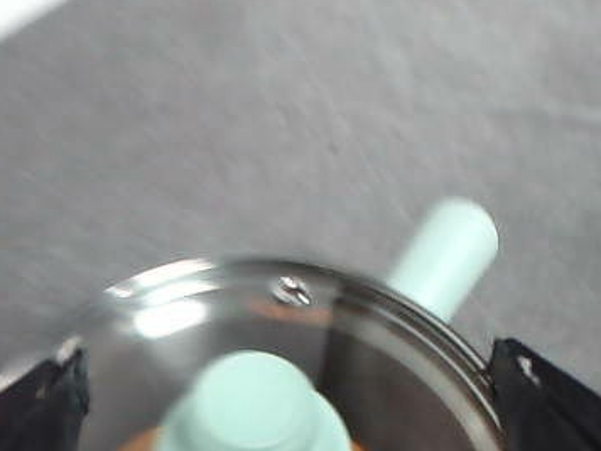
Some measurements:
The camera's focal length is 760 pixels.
Euclidean the spot at column 341, row 385–the spot at column 436, row 343 (centimetres): 4
the spot at column 436, row 343 vs the spot at column 267, row 409 farther: spot at column 436, row 343
direct distance the spot at column 375, row 347–the spot at column 103, row 244 (centimetres): 24
the spot at column 375, row 347 camera range (centimetres): 26
the spot at column 110, row 264 depth estimate (centimetres): 45
depth of the spot at column 341, row 385 (centimetres): 27
camera depth of the spot at column 54, row 9 (centimetres): 63
